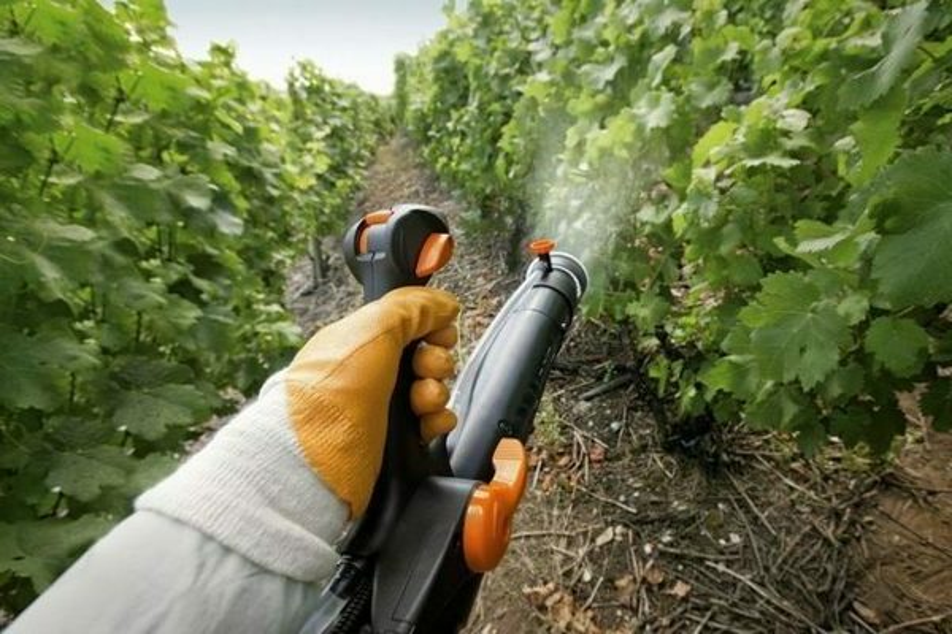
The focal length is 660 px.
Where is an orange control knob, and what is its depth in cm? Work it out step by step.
Position in the image: (495, 507)
Endpoints: (475, 571), (516, 439)
Size in the image = sqrt((516 - 475)^2 + (571 - 439)^2) = 138 px
Physical size: about 8.9 cm
Distance from the camera = focal length * physical size / size in the image = 660 * 8.9 / 138 = 42.6 cm
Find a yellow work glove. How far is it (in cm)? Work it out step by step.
Position in the image: (314, 436)
Endpoints: (216, 538), (451, 297)
Size in the image = sqrt((451 - 216)^2 + (538 - 297)^2) = 337 px
Physical size: about 17.9 cm
Distance from the camera = focal length * physical size / size in the image = 660 * 17.9 / 337 = 35.1 cm
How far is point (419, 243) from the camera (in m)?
0.480
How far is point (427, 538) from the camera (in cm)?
41.7
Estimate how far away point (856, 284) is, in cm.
47.2
